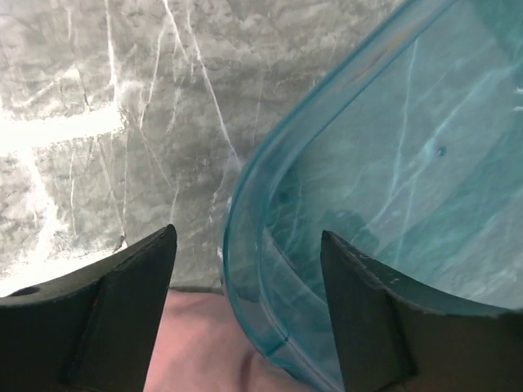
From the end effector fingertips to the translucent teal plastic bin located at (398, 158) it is 15.2 centimetres.
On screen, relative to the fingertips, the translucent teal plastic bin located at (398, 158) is higher.
